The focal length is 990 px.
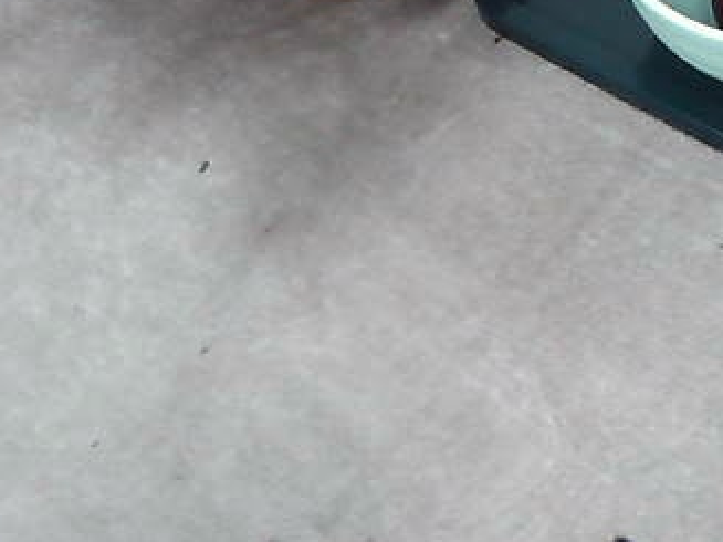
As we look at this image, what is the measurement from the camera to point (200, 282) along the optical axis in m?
0.37

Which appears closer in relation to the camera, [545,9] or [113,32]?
[545,9]

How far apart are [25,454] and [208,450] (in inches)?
2.89

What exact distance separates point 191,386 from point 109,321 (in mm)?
47

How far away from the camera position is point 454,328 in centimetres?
32.7

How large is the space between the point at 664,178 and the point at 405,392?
0.362ft

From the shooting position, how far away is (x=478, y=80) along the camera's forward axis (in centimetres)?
36.6

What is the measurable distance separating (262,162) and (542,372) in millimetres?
141

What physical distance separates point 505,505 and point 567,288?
0.240 feet

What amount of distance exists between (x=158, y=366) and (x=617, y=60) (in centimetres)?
19.4

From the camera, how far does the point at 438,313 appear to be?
331mm

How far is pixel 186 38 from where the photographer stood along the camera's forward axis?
0.43 m

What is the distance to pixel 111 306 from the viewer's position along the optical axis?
15.02 inches

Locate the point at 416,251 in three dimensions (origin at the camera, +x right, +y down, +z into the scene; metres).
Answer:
(0.019, -0.007, 0.344)

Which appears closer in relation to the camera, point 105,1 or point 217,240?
point 217,240

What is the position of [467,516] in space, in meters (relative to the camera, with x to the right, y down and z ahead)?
(0.032, 0.075, 0.298)

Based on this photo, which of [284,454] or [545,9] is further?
[545,9]

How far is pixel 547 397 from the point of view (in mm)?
305

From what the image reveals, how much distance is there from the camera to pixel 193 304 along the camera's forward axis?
36.9 centimetres

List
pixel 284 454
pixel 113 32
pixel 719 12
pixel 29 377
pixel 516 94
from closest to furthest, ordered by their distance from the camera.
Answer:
1. pixel 719 12
2. pixel 284 454
3. pixel 516 94
4. pixel 29 377
5. pixel 113 32

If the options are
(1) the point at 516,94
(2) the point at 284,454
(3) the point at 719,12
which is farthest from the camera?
(1) the point at 516,94

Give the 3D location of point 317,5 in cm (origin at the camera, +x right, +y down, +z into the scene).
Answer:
(-1.7, -10.5, 40.8)

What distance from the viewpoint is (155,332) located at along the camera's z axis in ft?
1.21
